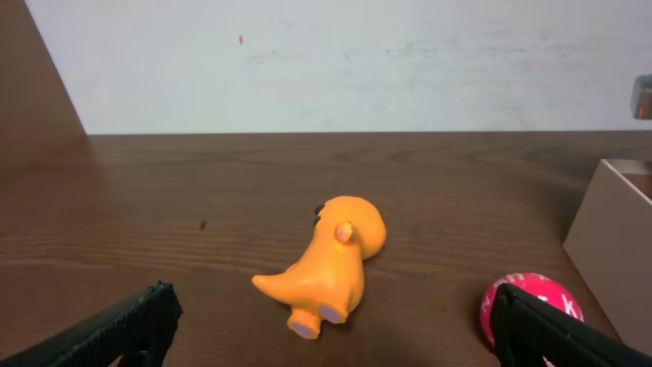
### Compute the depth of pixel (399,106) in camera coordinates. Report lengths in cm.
57.6 cm.

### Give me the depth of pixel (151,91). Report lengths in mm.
609 mm.

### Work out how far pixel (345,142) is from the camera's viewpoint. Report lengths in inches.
22.9 in.

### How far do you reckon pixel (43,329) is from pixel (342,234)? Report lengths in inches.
10.6 in.

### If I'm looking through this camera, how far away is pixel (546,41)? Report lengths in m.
0.497 m.

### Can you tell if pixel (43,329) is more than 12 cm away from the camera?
Yes.

